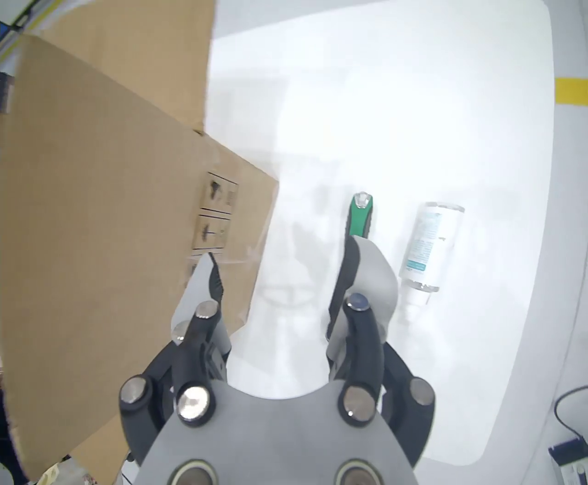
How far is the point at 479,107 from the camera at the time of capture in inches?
9.52

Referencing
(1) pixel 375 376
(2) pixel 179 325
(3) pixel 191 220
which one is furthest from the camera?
(3) pixel 191 220

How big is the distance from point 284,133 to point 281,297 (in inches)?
9.80

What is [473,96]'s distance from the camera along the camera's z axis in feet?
0.80

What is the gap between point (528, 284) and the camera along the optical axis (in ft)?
0.76

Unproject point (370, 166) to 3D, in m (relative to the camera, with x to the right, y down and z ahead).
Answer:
(0.105, -0.094, 0.291)

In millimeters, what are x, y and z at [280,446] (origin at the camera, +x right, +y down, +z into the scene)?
(-2, 49, 51)

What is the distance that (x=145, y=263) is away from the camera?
155 millimetres

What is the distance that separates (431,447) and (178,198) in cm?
41.5

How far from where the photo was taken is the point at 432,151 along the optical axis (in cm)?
26.3

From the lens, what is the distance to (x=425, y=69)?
260mm

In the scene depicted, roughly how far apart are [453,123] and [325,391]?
1.051 ft

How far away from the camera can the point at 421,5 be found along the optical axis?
253 millimetres

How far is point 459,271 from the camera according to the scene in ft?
0.85

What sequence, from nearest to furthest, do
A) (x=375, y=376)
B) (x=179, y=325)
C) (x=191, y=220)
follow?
(x=375, y=376), (x=179, y=325), (x=191, y=220)

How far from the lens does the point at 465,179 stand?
0.25 m

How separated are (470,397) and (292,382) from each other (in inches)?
9.14

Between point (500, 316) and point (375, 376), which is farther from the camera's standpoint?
point (500, 316)

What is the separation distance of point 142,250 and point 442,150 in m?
0.33

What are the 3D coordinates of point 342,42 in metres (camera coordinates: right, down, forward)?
(0.071, -0.272, 0.294)

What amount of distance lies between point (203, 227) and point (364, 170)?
0.21 meters

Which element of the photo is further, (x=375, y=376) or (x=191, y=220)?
(x=191, y=220)

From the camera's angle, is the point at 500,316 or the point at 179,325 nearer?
the point at 179,325
